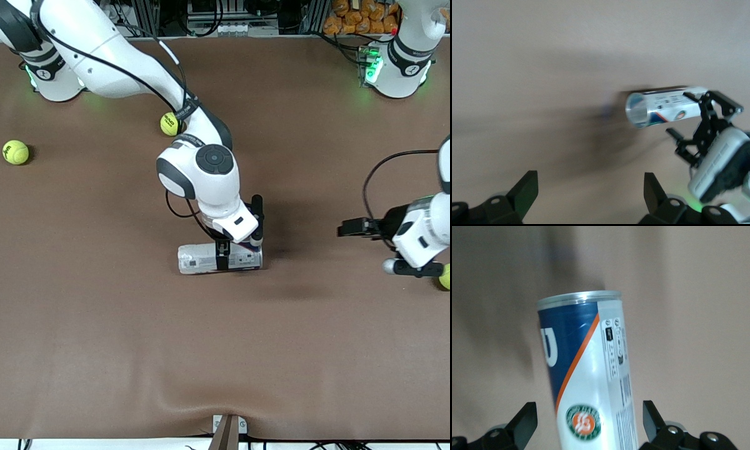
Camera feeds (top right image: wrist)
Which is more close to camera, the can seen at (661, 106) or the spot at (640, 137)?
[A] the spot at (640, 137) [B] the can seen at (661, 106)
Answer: [B] the can seen at (661, 106)
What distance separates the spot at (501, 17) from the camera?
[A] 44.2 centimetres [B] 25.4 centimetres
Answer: [B] 25.4 centimetres
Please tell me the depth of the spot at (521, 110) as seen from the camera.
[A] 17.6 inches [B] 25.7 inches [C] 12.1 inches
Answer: [C] 12.1 inches
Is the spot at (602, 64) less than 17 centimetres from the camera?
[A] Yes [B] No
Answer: [B] No
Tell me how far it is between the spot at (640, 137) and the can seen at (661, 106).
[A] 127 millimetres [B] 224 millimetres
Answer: [A] 127 millimetres
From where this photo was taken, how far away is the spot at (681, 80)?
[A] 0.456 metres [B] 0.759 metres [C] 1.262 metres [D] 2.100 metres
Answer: [A] 0.456 metres
